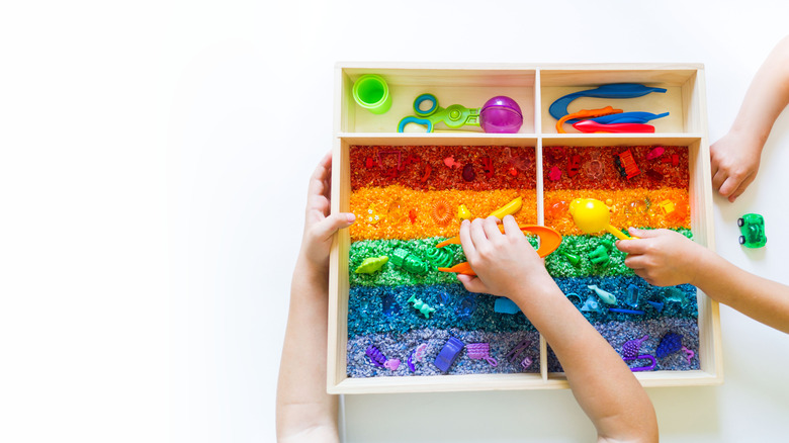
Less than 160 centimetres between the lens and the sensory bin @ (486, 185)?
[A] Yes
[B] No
[A]
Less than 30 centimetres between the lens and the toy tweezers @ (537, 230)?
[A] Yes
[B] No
[B]
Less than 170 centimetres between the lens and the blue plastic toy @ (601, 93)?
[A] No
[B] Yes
[B]
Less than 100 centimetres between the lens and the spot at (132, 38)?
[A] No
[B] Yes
[B]
